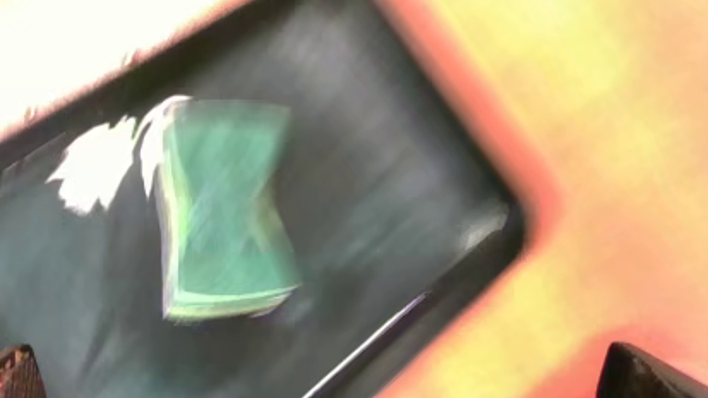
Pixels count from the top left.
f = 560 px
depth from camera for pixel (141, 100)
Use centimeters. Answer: 27.2
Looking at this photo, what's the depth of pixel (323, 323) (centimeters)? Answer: 28.7
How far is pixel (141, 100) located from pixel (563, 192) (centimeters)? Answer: 25.3
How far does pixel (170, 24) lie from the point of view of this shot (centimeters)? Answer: 28.5
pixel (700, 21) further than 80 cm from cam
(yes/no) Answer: No.
